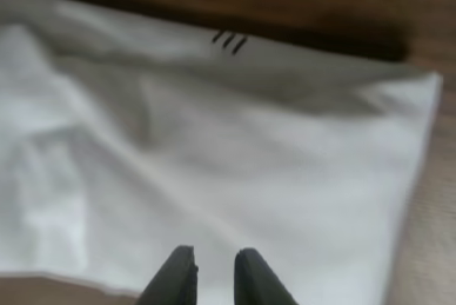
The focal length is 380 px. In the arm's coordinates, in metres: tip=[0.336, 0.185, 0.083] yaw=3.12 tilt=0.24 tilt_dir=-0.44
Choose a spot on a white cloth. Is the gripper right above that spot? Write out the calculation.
White cloth: pixel (69, 139)
Where the gripper would land: (250, 159)
Gap right in the image ≈ -0.083 m
Gap up in the image ≈ 0.001 m
Image right, in the arm's axes = (cos(yaw), sin(yaw)) = (cos(3.12), sin(3.12)) = (-1.000, 0.022)
Image up, in the arm's axes = (-sin(yaw), cos(yaw)) = (-0.022, -1.000)
Move = gap right × image right + gap up × image up = -0.083 × (-1.000, 0.022) + 0.001 × (-0.022, -1.000) = (0.083, -0.003) m
New position = tip + move = (0.336, 0.185) + (0.083, -0.003) = (0.419, 0.182) m
Distance to move = √(0.083² + (-0.003)²) = 0.083 m
Lined up (within 0.02 m)? 0.083 ≥ 0.02, so no
